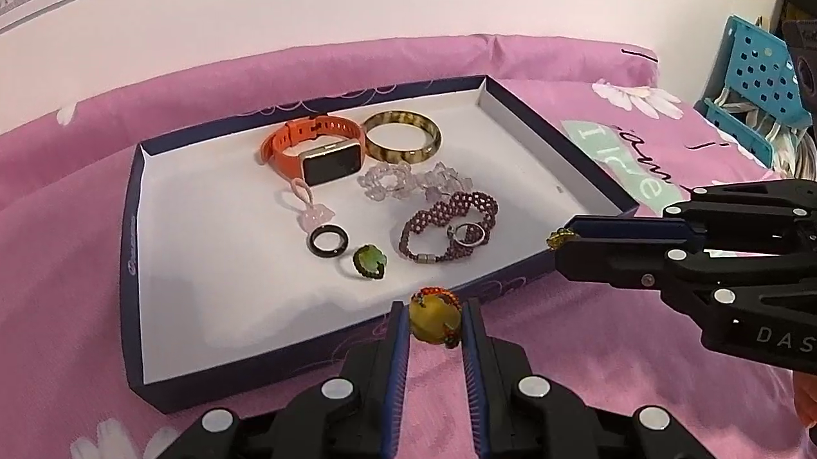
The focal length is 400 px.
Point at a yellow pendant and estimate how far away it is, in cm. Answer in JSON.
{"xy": [431, 317], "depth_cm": 12.0}
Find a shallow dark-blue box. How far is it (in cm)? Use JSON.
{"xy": [132, 247], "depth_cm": 16.8}
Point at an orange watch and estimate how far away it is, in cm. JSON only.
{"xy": [312, 151], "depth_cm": 23.8}
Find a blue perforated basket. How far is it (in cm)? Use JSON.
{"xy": [750, 87], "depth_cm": 62.3}
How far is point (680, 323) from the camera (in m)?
0.205
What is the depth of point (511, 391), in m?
0.078
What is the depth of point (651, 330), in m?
0.201
